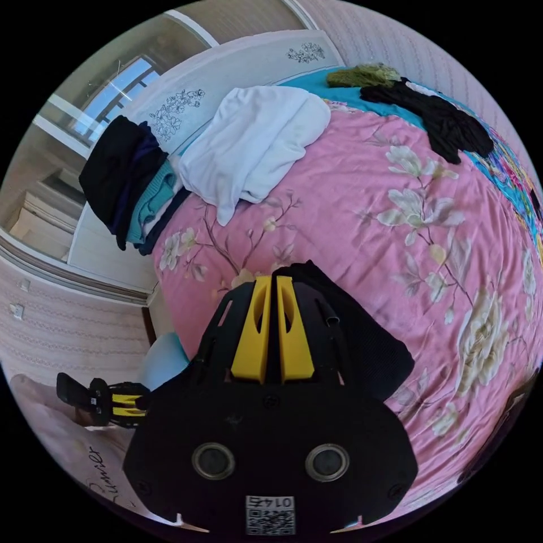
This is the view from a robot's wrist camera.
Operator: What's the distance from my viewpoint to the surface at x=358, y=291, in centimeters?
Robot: 19.1 cm
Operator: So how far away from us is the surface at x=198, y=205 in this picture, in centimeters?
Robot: 36.2 cm
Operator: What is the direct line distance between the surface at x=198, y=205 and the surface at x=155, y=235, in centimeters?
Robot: 20.3 cm
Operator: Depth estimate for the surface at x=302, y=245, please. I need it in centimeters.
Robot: 23.2 cm
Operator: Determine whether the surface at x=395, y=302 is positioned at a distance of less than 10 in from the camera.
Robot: Yes
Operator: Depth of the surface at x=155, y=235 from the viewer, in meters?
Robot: 0.421 m
